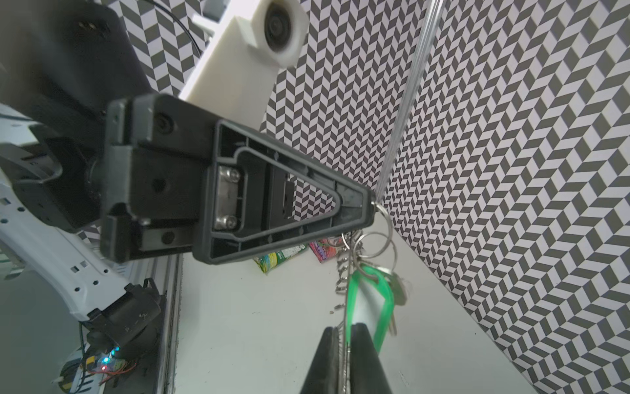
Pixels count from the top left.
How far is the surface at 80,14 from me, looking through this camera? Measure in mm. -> Around 125 millimetres
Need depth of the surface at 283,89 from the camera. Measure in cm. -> Around 54.3 centimetres
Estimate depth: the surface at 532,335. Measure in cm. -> Around 47.7 centimetres
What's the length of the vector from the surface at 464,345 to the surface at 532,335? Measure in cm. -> Around 14.1 centimetres
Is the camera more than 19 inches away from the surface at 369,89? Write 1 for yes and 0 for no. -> 1
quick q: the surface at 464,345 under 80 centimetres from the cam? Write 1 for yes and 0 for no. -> 1
